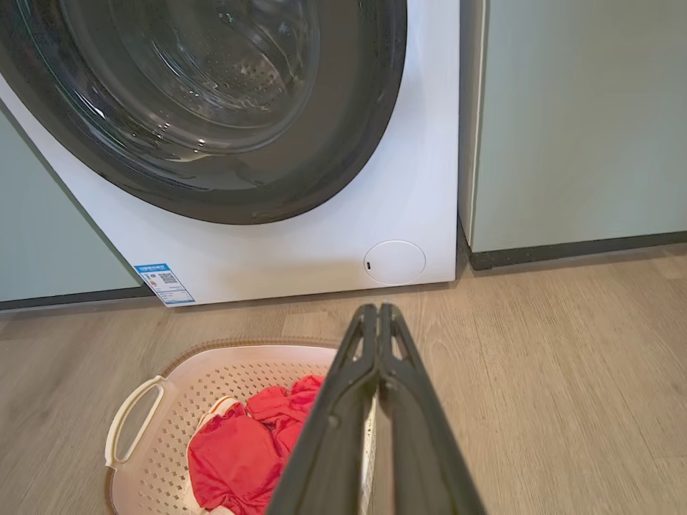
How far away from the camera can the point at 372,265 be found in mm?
652

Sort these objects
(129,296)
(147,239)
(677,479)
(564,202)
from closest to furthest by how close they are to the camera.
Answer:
(677,479) < (564,202) < (147,239) < (129,296)

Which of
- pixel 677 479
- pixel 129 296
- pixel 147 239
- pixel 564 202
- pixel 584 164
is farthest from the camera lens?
pixel 129 296

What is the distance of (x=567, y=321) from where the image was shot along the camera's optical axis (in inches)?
23.07

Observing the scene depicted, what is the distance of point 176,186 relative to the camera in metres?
0.536

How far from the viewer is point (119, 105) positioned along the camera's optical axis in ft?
1.597

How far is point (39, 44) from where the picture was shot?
0.422 meters

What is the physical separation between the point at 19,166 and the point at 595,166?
35.18 inches

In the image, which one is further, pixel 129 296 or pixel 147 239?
pixel 129 296

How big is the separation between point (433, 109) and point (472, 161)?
11.2 cm

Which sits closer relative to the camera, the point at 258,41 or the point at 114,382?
the point at 258,41

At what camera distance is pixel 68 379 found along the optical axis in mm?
726

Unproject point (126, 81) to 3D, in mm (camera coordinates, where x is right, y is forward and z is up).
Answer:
(-283, 473, 229)

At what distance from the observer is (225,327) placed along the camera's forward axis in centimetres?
73.6

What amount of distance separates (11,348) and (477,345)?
1019 millimetres

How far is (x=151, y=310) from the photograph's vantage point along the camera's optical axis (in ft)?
2.721

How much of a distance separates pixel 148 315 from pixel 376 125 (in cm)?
67.6

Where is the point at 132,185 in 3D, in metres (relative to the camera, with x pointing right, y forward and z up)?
(-0.306, 0.532, 0.104)

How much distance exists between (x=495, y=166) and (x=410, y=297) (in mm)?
299

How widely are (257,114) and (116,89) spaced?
7.23 inches

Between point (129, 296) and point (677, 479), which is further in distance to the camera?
point (129, 296)

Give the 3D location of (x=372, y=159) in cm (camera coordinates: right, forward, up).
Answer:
(4.1, 50.5, 14.1)

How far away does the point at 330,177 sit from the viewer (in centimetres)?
48.7
